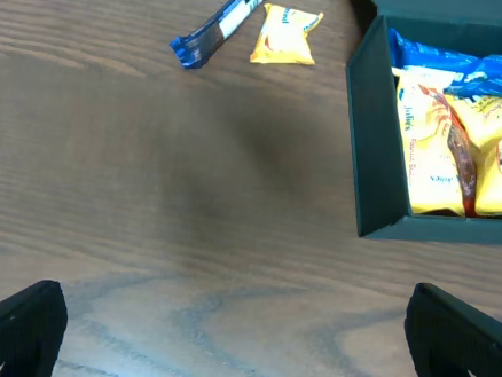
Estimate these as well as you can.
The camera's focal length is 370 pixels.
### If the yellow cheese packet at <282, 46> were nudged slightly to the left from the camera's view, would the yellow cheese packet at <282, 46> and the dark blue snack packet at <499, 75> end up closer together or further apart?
further apart

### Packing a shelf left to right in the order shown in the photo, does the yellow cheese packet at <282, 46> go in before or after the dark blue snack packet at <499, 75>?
before

